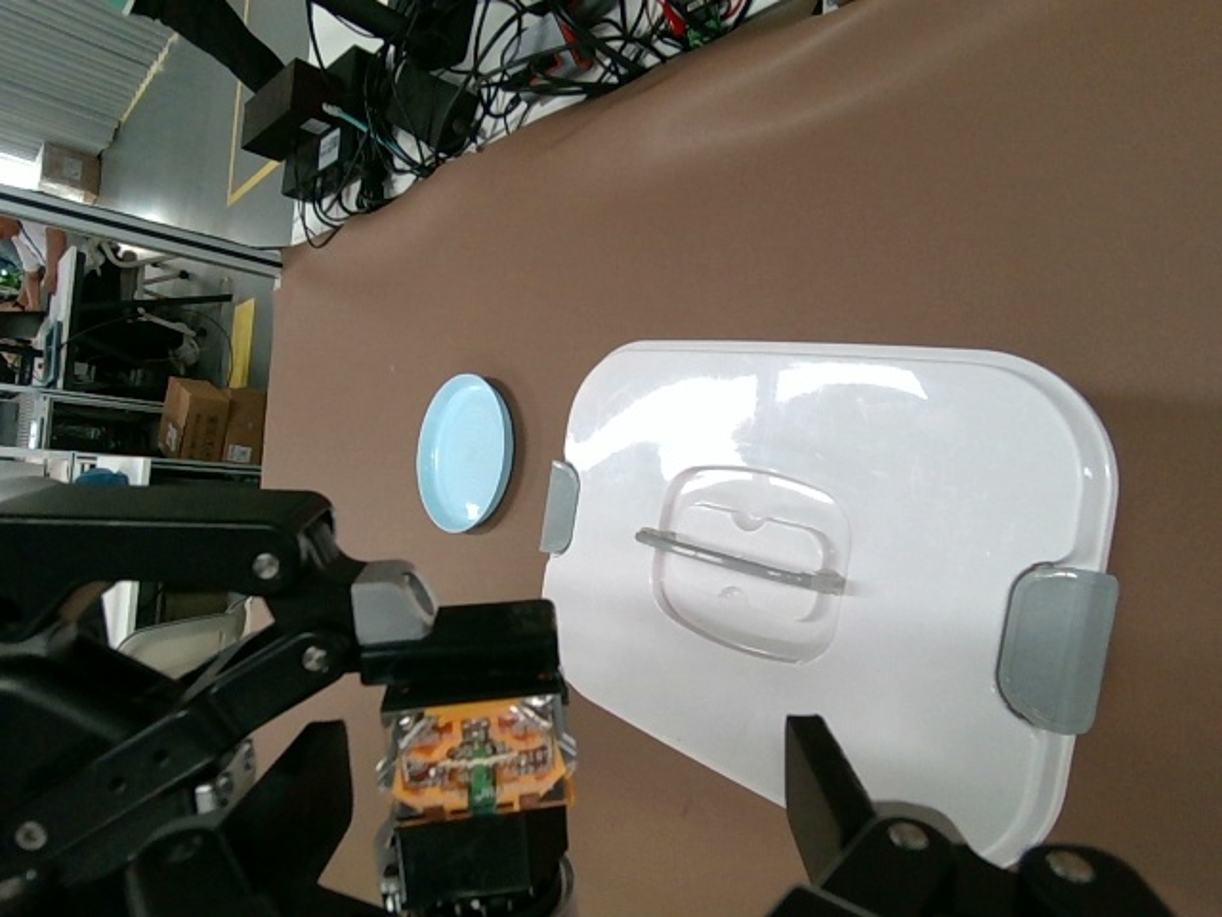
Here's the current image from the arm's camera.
> The grey latch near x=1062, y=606 is where the blue plate near x=464, y=457 has to end up. Which way does it move, left or right? Answer in JSON.
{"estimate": "right"}
> Considering only the image's vertical axis, to reach the blue plate near x=464, y=457, which way does the grey latch need to move? Answer in JSON.
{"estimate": "up"}
> To reach where the grey latch sits, must the blue plate near x=464, y=457 move closer to the camera or farther from the camera? Answer in JSON.
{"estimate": "closer"}
